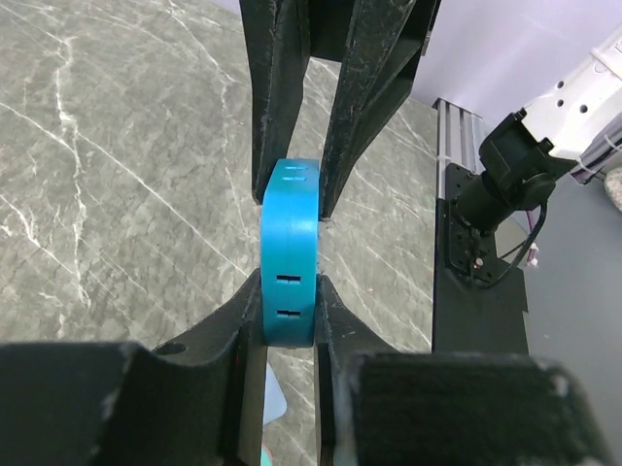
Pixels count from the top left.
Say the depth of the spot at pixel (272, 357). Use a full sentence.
The distance between the camera and the spot at pixel (272, 357) comes out to 0.319 metres.
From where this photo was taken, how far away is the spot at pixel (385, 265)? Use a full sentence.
Along the camera's viewing axis, the spot at pixel (385, 265) is 0.420 metres out.
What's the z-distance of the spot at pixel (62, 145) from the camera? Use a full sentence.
From where the picture was taken, the spot at pixel (62, 145) is about 0.369 metres away.
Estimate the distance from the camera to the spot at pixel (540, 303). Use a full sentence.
The distance between the camera and the spot at pixel (540, 303) comes out to 0.468 metres.
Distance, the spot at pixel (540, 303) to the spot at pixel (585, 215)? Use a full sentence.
The distance from the spot at pixel (540, 303) to the spot at pixel (585, 215) is 0.269 metres.
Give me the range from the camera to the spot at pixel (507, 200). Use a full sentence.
In this image, the depth of the spot at pixel (507, 200) is roughly 0.434 metres.
